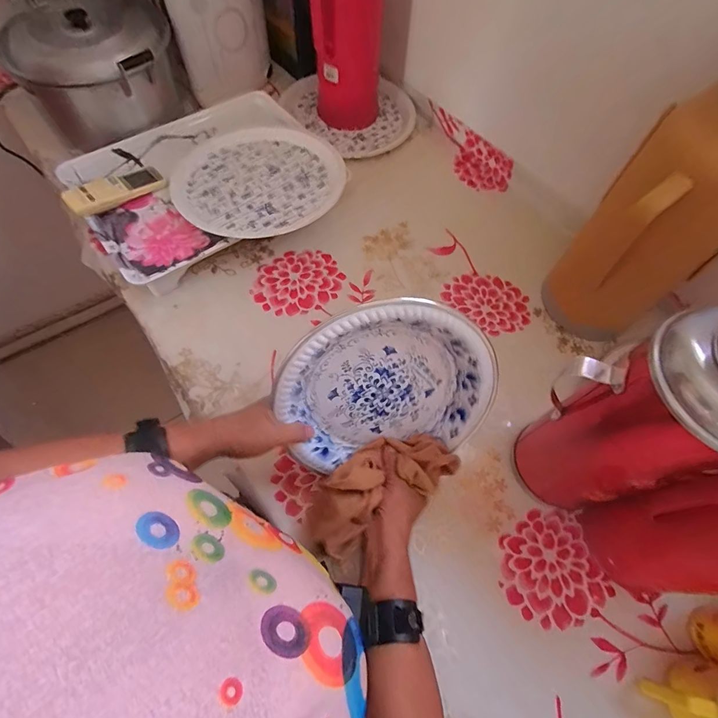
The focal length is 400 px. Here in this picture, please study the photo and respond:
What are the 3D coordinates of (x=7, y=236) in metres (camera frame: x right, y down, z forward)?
(-1.137, -0.391, 1.320)

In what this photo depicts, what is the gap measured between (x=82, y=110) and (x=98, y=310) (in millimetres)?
1043

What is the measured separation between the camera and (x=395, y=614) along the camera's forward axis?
1.204 feet

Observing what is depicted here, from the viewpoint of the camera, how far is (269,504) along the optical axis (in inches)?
20.53

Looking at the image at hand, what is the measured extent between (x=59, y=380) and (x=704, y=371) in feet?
6.390

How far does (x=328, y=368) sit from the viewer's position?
427 millimetres

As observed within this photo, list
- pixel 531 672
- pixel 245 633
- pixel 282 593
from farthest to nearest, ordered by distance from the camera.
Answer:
pixel 531 672 > pixel 282 593 > pixel 245 633

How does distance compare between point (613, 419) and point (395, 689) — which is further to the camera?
point (613, 419)

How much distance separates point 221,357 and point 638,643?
26.63 inches

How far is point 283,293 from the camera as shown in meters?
0.686

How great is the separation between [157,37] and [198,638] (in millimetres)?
920

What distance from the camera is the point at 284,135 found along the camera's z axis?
79.5 cm

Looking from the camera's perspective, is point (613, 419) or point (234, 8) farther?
point (234, 8)

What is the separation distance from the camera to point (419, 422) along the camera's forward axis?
49.4cm

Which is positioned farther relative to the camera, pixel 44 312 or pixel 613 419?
pixel 44 312

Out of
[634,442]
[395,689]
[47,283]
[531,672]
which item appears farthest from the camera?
[47,283]

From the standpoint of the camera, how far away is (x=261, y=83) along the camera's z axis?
0.923 meters

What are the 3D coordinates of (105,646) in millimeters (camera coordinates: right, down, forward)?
(-115, 131, 175)

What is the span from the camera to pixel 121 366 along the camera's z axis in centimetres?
168.9

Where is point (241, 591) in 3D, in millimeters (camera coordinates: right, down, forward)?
(-72, 144, 238)

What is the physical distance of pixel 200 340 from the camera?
0.641 meters

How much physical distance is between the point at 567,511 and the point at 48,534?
1.861ft

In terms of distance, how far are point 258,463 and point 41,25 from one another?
783 millimetres
